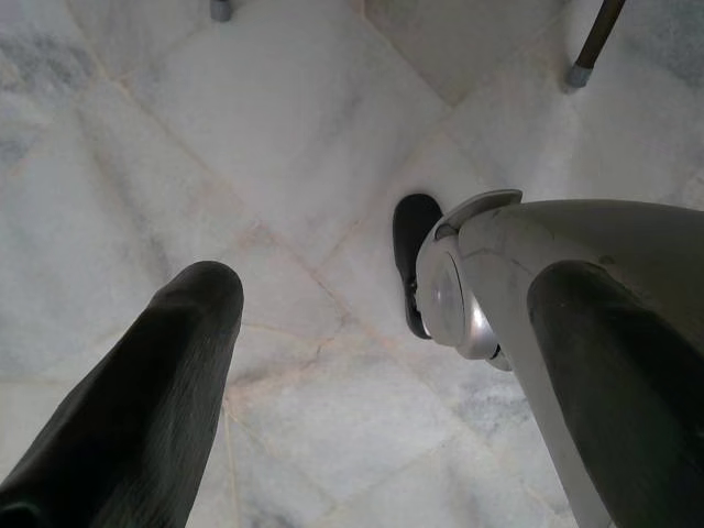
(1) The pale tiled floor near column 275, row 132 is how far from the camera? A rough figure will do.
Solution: 57cm
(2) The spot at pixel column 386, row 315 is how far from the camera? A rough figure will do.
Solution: 59cm
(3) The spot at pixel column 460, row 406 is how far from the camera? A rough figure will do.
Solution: 61cm
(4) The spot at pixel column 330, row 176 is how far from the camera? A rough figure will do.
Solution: 57cm
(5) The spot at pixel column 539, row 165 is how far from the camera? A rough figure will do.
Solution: 56cm
